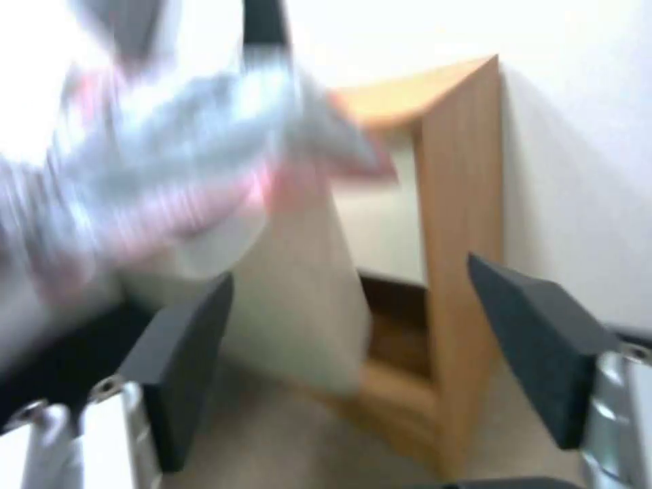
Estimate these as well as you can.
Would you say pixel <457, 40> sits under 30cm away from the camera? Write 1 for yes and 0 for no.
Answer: 0
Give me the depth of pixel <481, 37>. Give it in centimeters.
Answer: Somewhere near 59.4cm.
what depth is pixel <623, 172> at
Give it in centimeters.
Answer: That's 54.7cm.
